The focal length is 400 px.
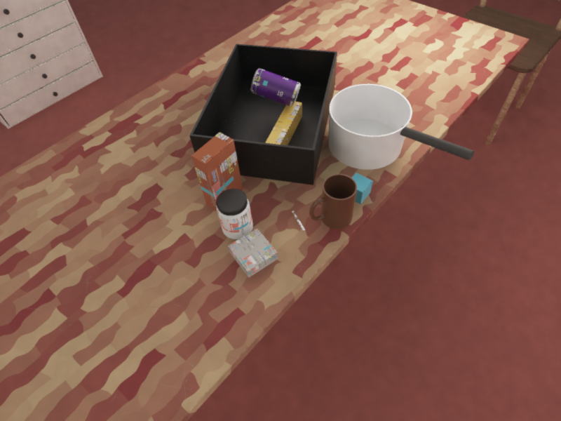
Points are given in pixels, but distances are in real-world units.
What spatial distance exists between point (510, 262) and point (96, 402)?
64.03 inches

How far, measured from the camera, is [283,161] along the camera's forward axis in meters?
0.95

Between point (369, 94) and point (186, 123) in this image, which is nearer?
point (369, 94)

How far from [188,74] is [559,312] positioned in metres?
1.63

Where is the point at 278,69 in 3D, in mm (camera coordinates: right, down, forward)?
(-7, -427, 1216)

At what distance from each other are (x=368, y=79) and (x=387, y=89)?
23.0cm

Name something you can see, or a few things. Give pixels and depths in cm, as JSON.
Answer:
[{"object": "can", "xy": [275, 87], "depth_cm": 104.9}, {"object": "jar", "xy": [234, 213], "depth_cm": 83.3}, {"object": "mug", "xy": [334, 208], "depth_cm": 85.5}, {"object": "box", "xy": [217, 168], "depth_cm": 86.4}]

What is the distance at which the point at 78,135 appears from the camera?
3.780 ft

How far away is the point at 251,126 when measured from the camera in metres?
1.14

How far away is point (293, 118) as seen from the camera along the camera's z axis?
1073 mm

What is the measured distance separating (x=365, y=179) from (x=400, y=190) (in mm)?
1079

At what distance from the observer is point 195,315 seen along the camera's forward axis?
80.6 cm

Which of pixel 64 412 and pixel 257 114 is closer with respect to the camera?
pixel 64 412

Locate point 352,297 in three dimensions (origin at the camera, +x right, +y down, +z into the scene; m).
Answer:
(0.292, 0.355, 1.627)

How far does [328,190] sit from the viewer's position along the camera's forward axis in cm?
90.4

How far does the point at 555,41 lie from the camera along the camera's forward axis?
72.81 inches

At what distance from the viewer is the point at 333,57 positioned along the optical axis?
3.752 feet
